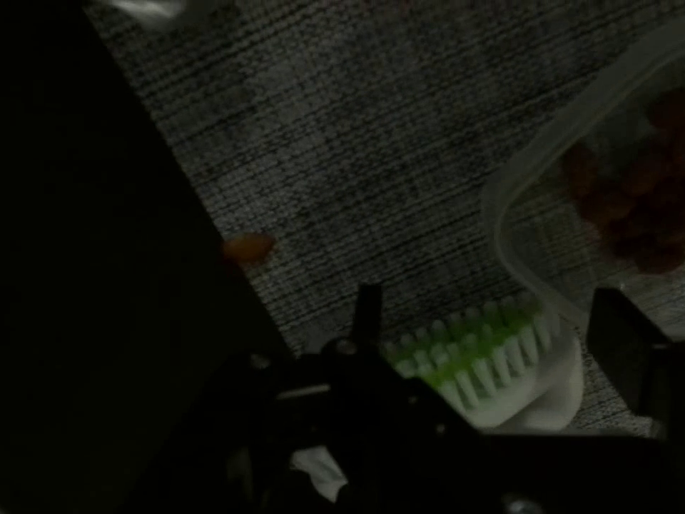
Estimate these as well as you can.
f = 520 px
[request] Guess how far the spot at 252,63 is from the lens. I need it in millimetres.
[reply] Close to 163 millimetres.
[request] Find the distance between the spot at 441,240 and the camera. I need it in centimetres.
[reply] Roughly 18.5 centimetres.
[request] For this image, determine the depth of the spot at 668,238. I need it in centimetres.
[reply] 16.7 centimetres or so.
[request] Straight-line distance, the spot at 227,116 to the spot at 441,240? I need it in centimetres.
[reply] roughly 8.3 centimetres
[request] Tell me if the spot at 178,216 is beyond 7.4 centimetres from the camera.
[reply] Yes.
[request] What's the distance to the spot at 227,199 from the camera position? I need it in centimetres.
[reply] The spot at 227,199 sits about 18.1 centimetres away.
